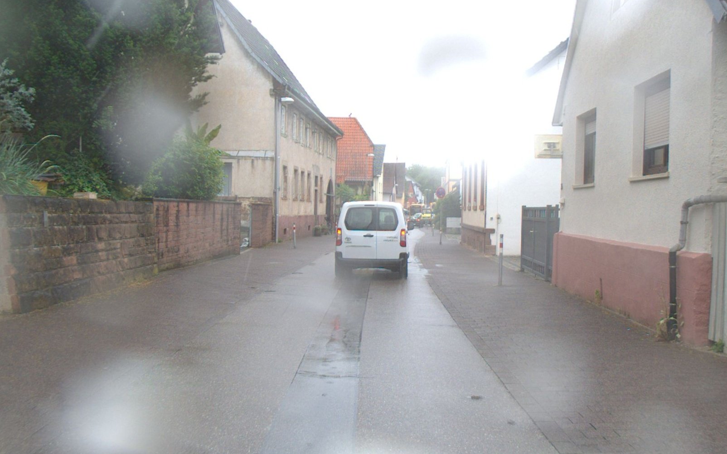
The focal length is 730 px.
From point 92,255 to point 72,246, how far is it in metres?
0.73

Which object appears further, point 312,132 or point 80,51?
point 312,132

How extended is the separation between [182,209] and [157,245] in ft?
7.12

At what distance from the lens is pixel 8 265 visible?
9054 mm

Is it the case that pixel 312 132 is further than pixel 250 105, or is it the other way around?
pixel 312 132

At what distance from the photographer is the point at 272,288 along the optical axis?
47.7 ft

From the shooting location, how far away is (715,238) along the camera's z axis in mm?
8285

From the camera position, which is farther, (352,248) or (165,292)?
(352,248)

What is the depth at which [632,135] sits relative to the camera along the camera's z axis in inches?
438

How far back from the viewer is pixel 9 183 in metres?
9.80

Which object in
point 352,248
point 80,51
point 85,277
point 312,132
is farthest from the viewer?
point 312,132

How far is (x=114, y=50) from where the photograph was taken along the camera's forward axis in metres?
12.5

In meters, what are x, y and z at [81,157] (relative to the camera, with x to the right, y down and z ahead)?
(-4.88, -1.15, 12.73)

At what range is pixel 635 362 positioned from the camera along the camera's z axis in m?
7.55

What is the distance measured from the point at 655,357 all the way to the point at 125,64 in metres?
9.57

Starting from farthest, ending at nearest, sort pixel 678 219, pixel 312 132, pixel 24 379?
pixel 312 132, pixel 678 219, pixel 24 379

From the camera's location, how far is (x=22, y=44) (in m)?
12.2

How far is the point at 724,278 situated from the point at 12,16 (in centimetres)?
1092

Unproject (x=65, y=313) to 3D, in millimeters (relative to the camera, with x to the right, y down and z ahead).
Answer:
(-3846, 1059, 9538)

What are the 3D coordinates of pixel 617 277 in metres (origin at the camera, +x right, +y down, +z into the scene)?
(3.94, 0.75, 11.29)

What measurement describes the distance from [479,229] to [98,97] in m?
19.6

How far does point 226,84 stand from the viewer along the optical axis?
111 ft

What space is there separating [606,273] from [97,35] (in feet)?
30.7
